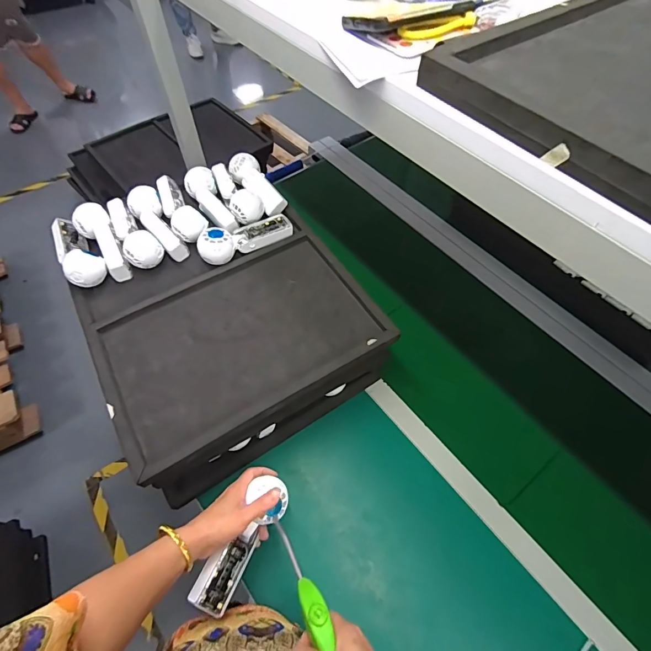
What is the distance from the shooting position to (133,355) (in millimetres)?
593

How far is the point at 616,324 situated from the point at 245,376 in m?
0.805

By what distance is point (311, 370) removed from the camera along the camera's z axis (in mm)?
563

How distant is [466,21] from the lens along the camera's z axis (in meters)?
0.395

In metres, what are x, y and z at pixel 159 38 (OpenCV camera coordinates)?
(-0.300, -0.517, 0.680)

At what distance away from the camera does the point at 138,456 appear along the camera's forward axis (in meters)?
0.496

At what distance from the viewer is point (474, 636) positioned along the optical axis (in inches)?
21.24

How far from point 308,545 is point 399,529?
0.149 m

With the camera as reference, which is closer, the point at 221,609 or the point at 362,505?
the point at 221,609

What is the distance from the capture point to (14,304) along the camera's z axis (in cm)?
180.1

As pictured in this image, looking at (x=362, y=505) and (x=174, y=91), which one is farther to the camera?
(x=174, y=91)

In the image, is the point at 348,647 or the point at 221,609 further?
the point at 221,609

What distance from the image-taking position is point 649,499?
0.731 metres

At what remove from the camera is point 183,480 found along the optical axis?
23.39 inches

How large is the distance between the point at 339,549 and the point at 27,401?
1536mm

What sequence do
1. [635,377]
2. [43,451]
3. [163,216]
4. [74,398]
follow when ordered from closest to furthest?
1. [163,216]
2. [635,377]
3. [43,451]
4. [74,398]

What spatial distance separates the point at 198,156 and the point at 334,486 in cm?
75.1

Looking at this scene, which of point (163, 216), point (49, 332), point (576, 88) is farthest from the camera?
point (49, 332)

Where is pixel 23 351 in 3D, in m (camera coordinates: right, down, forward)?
(-1.383, 0.120, 1.727)

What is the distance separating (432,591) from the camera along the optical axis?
569 mm

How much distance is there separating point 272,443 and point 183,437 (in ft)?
0.621

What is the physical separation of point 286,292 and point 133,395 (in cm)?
28.9

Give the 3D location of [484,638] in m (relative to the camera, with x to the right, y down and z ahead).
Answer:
(0.226, 0.447, 0.538)
